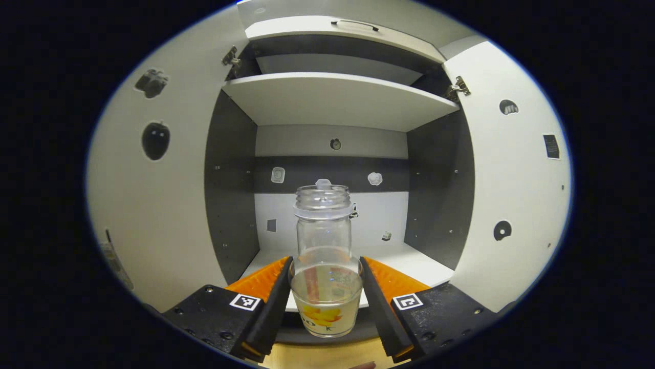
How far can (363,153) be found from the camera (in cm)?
46.1

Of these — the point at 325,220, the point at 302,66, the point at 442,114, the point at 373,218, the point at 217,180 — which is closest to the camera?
the point at 325,220

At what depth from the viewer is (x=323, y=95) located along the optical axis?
0.889 ft

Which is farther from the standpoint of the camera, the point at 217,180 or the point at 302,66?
the point at 302,66

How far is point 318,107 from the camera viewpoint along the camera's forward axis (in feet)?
1.075

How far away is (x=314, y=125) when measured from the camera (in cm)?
44.6

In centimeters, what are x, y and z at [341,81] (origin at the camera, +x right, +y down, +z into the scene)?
(2.6, -20.1, 21.9)

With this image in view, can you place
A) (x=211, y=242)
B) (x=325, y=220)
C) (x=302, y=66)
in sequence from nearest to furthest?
(x=325, y=220), (x=211, y=242), (x=302, y=66)

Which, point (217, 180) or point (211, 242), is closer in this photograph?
point (211, 242)

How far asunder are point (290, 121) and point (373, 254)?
0.495 meters

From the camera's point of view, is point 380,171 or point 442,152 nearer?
point 442,152

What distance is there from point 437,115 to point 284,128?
0.420 metres

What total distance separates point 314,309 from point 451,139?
1.395ft

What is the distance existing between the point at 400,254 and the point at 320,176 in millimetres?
354

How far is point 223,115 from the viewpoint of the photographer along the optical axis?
22.9 centimetres

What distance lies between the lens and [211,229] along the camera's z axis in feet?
0.675

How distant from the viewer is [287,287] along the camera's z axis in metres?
0.105

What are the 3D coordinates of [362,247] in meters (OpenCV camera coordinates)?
(0.113, 0.215, 0.474)

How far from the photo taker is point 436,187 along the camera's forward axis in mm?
352

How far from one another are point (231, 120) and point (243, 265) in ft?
1.194

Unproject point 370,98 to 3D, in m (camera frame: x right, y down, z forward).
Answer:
(0.089, -0.203, 0.277)

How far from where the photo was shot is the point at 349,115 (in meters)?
0.371

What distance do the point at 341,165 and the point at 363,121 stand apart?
0.156 meters
